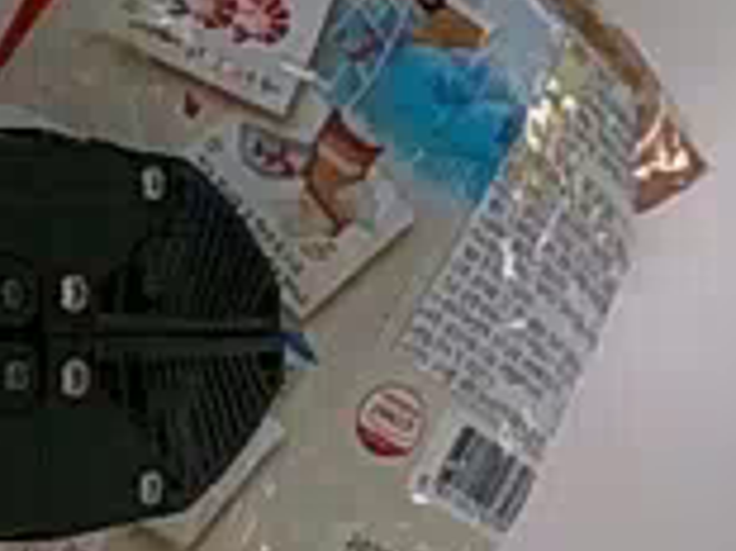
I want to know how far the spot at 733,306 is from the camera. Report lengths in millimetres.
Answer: Its depth is about 327 millimetres.
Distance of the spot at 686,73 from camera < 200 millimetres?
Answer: no
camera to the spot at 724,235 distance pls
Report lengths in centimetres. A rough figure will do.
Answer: Close to 33 centimetres.
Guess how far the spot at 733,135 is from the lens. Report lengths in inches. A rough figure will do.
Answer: Its depth is about 13 inches.
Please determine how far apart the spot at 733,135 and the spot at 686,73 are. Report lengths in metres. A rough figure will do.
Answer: Roughly 0.03 metres in a straight line.
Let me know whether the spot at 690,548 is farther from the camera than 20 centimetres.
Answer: yes
